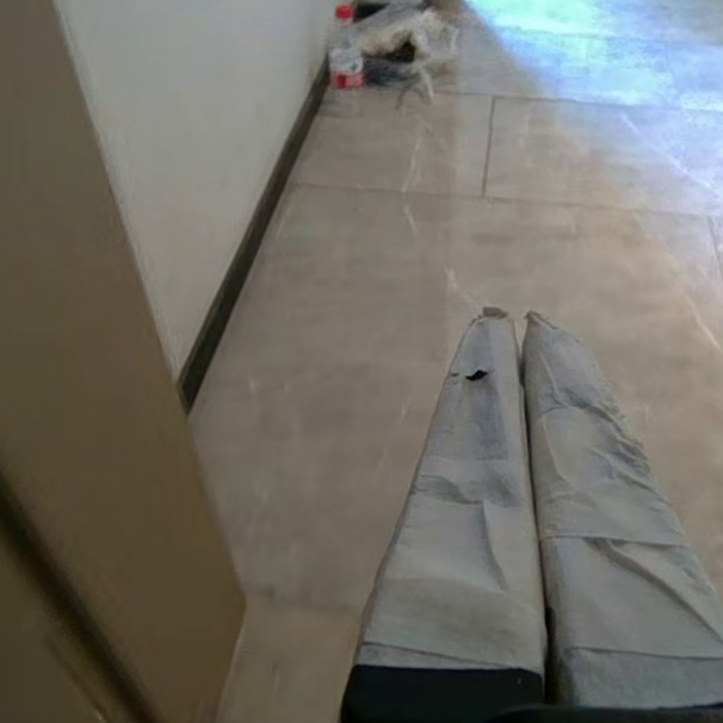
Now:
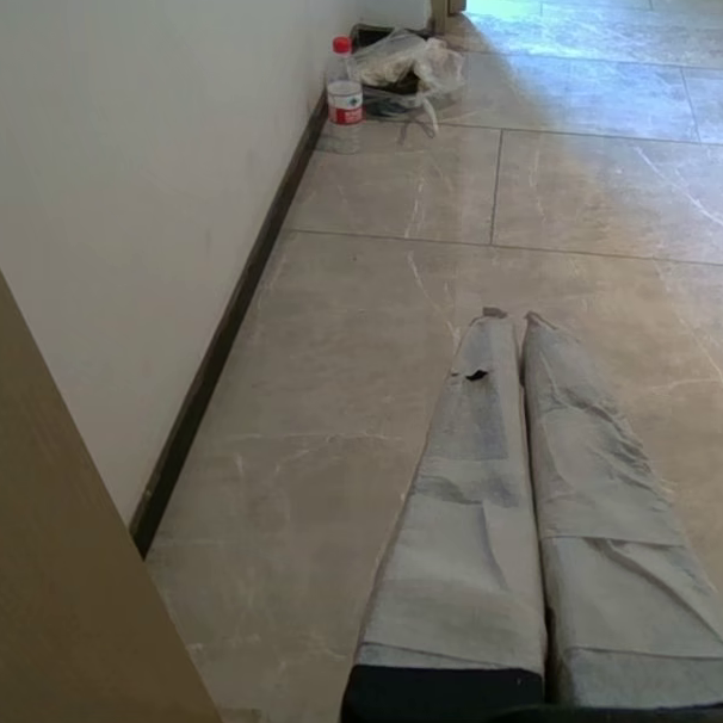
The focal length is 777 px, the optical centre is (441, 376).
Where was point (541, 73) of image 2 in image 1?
[531, 46]
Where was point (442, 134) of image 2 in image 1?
[437, 100]
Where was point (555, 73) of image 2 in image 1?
[545, 46]
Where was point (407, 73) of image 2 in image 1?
[404, 43]
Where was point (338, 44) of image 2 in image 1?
[340, 12]
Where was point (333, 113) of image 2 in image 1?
[334, 79]
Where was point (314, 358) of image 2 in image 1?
[319, 295]
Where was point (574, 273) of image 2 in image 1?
[561, 223]
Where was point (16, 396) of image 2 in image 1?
[98, 226]
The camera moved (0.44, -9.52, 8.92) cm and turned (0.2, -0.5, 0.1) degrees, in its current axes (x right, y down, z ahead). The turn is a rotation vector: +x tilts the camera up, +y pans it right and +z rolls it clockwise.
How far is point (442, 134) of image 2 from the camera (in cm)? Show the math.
Same point in image 1: (437, 100)
Lens distortion: small
Without the rotation = (437, 100) rotated by (-0.2, 0.5, -0.1) degrees = (443, 103)
Parallax in y = 103 − 134 = -31 px
Pixels from centre = 103 − 376 = -273 px
Depth = (focal length × move down − pixels from centre × move ahead) ÷ parallax = (777 × (-9.52) − (-273) × 8.92) ÷ (-31) = (-7397.04 − (-2435.16)) ÷ (-31) = -4961.88 ÷ (-31) = 160.1 cm
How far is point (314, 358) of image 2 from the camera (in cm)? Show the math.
Same point in image 1: (319, 295)
Lens distortion: small
Without the rotation = (319, 295) rotated by (-0.2, 0.5, -0.1) degrees = (326, 298)
Parallax in y = 298 − 358 = -60 px
Pixels from centre = 298 − 376 = -78 px
Depth = (focal length × move down − pixels from centre × move ahead) ÷ parallax = (777 × (-9.52) − (-78) × 8.92) ÷ (-60) = (-7397.04 − (-695.76)) ÷ (-60) = -6701.28 ÷ (-60) = 111.7 cm
